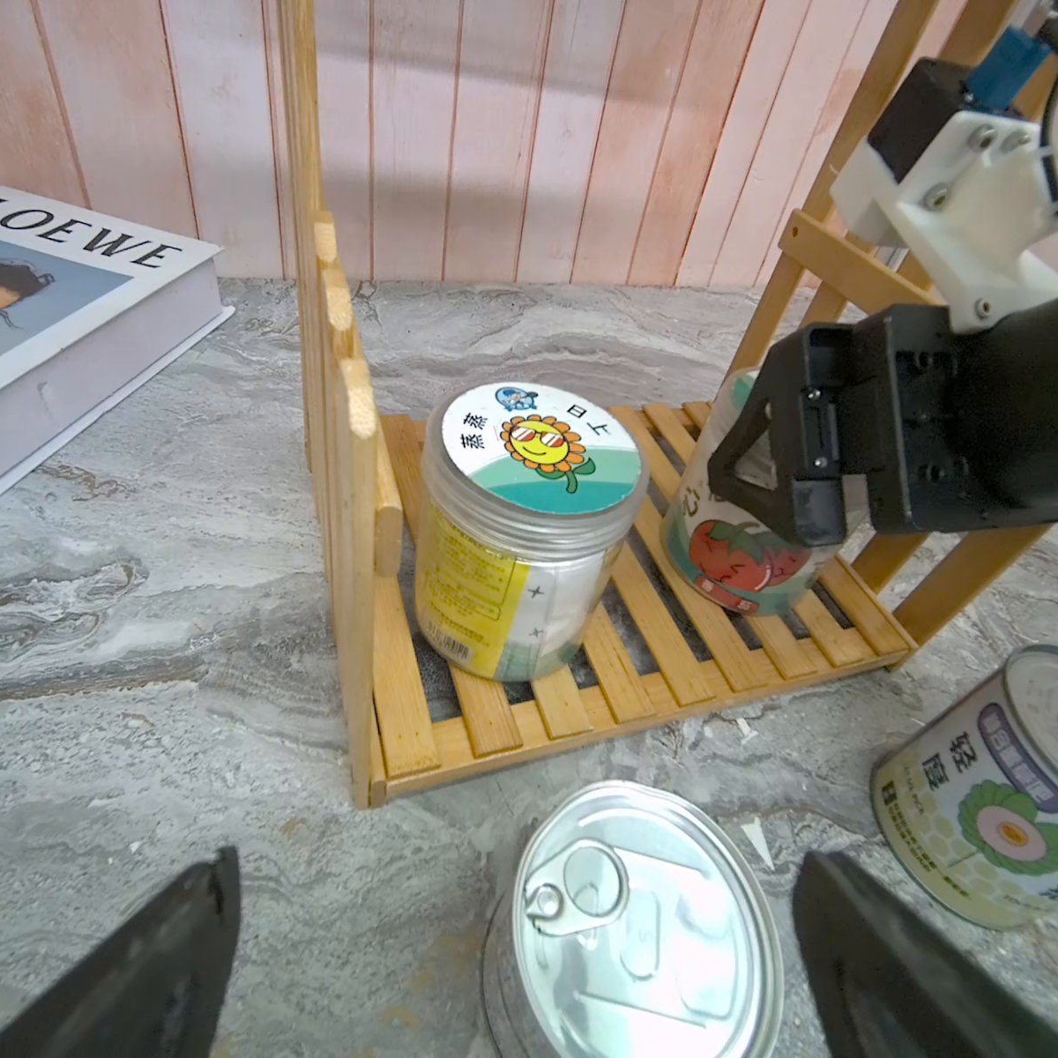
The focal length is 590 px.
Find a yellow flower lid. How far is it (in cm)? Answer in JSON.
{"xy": [533, 515], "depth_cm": 19.1}
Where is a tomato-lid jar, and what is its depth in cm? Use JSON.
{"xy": [733, 558], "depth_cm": 28.0}
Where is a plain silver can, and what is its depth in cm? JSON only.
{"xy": [639, 927], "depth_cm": 15.9}
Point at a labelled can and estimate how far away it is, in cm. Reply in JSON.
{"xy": [1050, 789], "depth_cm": 19.6}
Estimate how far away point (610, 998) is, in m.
0.15
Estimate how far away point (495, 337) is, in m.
0.48
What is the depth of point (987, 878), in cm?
22.3
